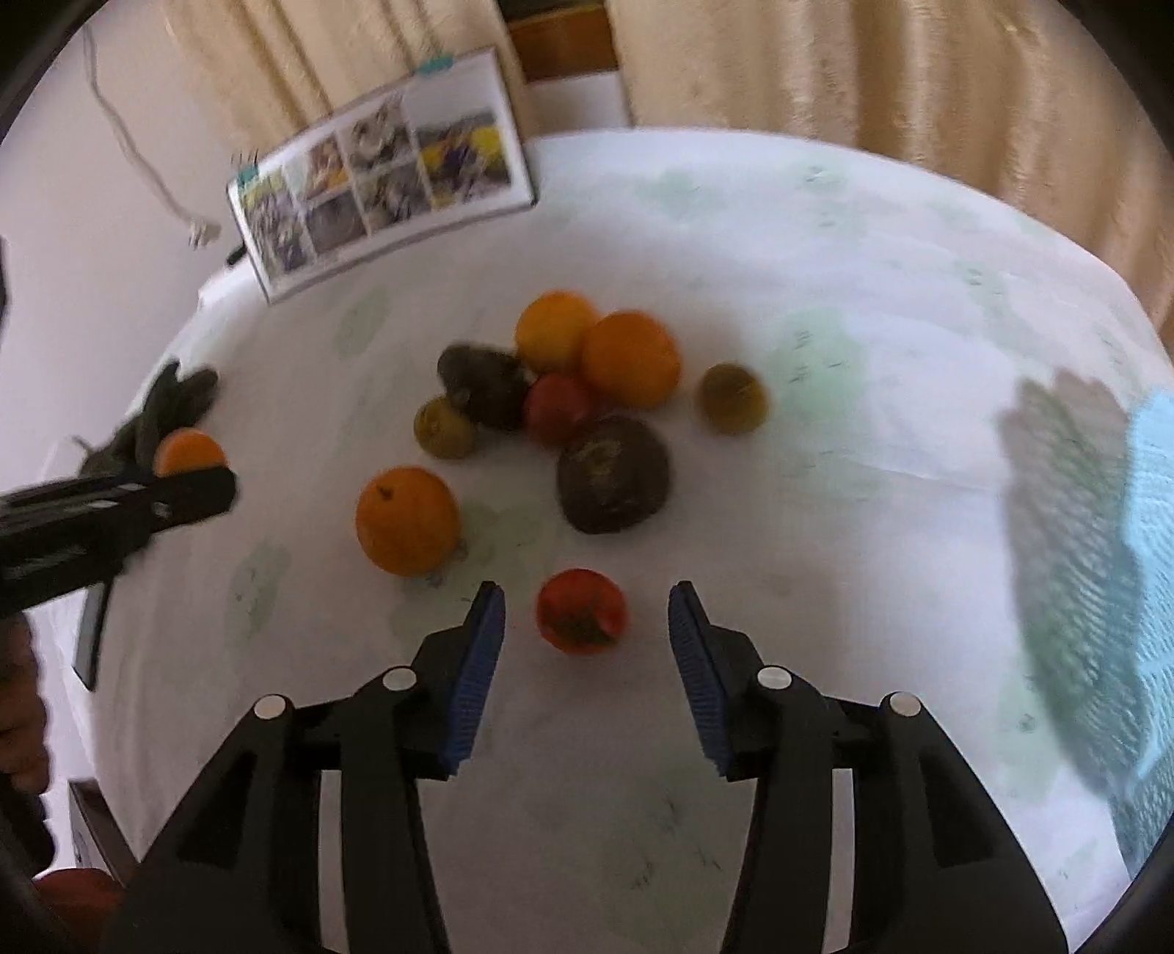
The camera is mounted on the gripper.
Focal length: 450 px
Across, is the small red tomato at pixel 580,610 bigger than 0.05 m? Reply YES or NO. NO
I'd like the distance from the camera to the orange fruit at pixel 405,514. 0.14 m
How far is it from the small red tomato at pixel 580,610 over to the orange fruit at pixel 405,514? 0.07 m
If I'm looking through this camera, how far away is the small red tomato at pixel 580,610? 0.12 m
